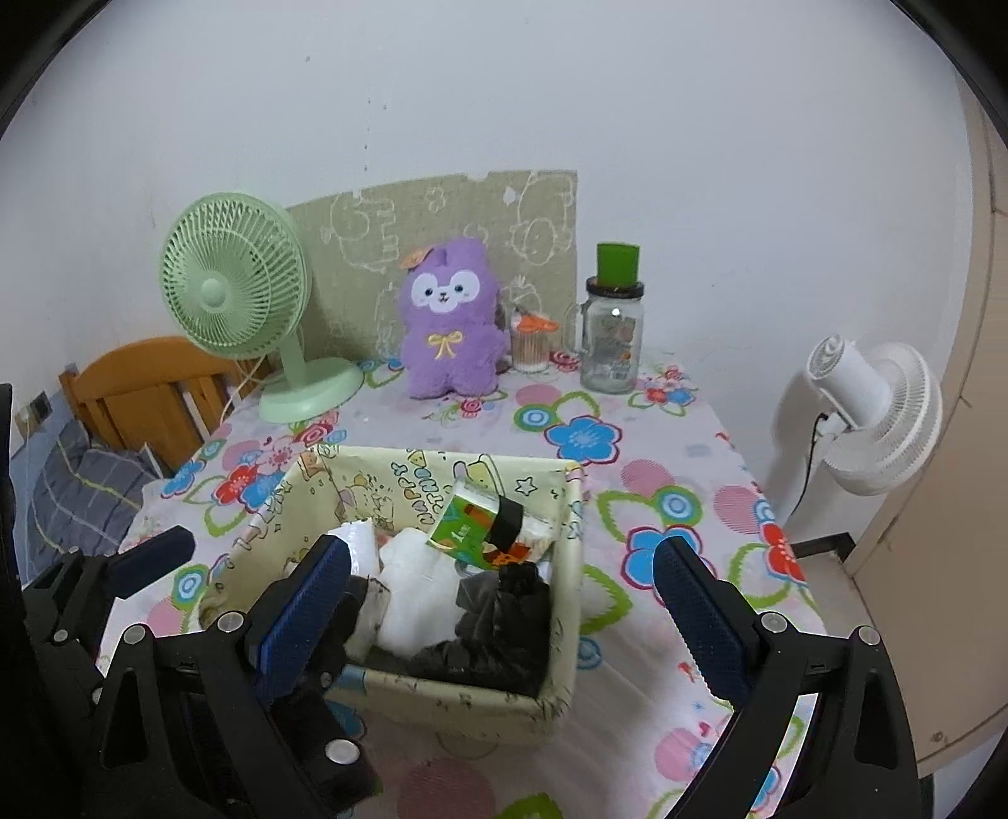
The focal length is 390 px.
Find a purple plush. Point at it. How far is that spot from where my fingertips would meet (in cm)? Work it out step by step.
Where the fingertips would meet: pixel (504, 538), depth ≈ 12.9 cm
Purple plush: pixel (449, 322), depth ≈ 45.8 cm
Forward = object depth − fingertip depth = 45.8 − 12.9 = 32.9 cm
Right of the fingertips ≈ -6.4 cm
Down from the fingertips ≈ -17.0 cm
Distance = √(forward² + right² + down²) = √(32.9² + (-6.4)² + (-17.0)²) = 37.6 cm
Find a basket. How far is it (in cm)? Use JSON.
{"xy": [561, 637], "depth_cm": 14.2}
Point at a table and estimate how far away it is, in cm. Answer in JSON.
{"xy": [662, 662], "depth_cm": 20.4}
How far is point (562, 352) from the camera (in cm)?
58.1
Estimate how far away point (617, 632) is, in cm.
22.8
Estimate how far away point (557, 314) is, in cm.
56.5
